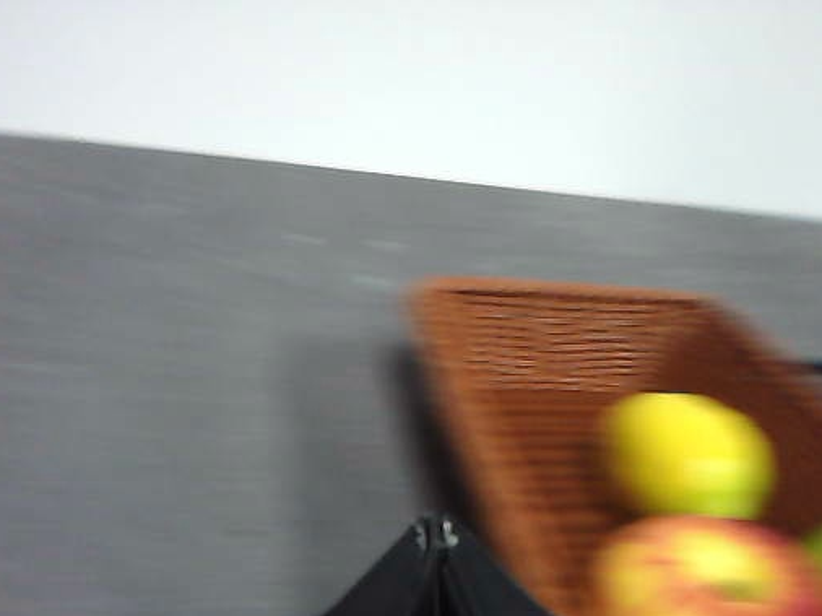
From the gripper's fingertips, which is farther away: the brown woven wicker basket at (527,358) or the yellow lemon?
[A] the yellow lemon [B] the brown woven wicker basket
B
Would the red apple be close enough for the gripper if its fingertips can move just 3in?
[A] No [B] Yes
A
